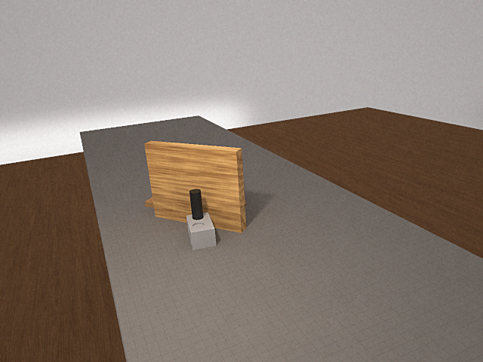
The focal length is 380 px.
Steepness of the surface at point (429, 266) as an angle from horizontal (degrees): 0
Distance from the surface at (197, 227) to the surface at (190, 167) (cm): 12
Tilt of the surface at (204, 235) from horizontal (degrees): 90
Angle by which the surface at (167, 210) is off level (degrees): 90
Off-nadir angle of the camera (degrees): 69
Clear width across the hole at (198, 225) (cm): 2
